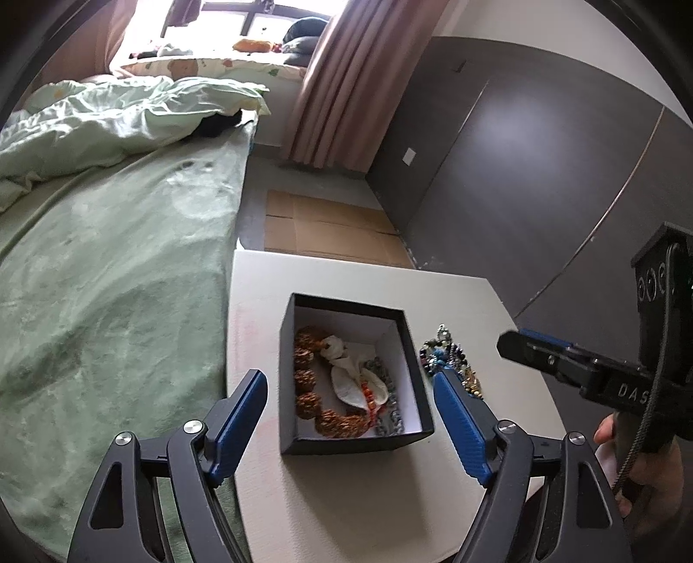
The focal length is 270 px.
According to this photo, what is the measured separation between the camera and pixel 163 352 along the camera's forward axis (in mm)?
184

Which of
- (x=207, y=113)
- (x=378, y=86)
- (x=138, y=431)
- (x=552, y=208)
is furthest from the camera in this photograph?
(x=378, y=86)

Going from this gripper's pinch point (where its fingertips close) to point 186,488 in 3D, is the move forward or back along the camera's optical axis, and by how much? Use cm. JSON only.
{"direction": "back", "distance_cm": 8.6}

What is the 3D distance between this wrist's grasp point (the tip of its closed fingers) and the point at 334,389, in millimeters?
77

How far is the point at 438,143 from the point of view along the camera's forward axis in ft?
3.44

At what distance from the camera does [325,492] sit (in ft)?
0.53

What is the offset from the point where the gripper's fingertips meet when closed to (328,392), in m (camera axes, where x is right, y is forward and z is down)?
(-0.016, 0.070, 0.036)

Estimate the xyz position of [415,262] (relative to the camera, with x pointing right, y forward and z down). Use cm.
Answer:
(31.6, 121.9, -18.2)

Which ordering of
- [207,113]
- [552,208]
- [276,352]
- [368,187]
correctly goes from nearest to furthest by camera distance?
[276,352], [207,113], [552,208], [368,187]

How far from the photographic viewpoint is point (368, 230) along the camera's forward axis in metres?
1.28

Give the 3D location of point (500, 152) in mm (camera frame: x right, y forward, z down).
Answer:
(552, 738, -540)

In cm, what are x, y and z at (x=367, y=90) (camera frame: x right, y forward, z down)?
(10.9, 117.2, -120.3)

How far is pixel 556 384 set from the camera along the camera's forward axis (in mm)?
557

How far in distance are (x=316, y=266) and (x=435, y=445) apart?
240 mm

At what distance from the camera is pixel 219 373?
0.658ft

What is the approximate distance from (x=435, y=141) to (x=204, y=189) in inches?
44.22

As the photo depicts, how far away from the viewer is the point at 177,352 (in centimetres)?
19.1

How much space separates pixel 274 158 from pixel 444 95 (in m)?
1.10

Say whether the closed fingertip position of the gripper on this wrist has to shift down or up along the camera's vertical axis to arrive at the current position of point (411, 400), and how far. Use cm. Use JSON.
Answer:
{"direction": "down", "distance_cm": 4.4}

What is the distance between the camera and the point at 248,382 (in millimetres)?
99

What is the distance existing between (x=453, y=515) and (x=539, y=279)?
71.6cm

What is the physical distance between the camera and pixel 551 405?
30.0 centimetres

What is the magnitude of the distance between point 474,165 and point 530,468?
3.601 feet

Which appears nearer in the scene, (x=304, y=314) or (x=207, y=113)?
(x=304, y=314)

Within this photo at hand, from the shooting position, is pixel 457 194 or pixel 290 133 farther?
pixel 290 133

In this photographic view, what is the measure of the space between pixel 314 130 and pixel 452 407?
5.237 feet

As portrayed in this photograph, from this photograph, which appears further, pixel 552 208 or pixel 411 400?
pixel 552 208
